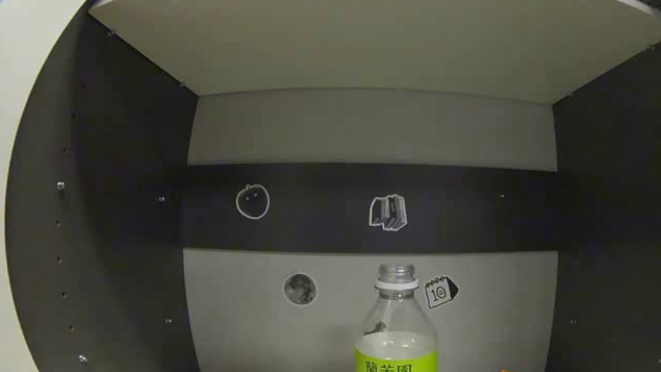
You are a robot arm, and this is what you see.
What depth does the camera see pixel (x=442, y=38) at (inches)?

11.5 inches.

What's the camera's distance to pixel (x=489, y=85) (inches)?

Depth: 15.1 inches.

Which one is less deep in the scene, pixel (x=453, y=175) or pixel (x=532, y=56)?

Pixel (x=532, y=56) is nearer.

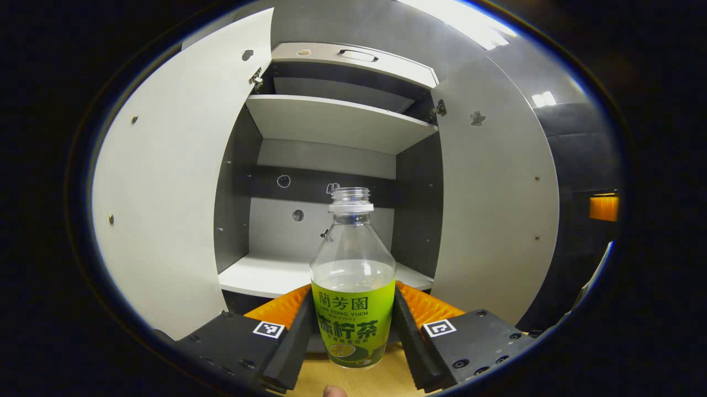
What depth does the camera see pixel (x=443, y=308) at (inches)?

3.2 inches.

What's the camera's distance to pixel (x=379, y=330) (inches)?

Depth: 3.8 inches.

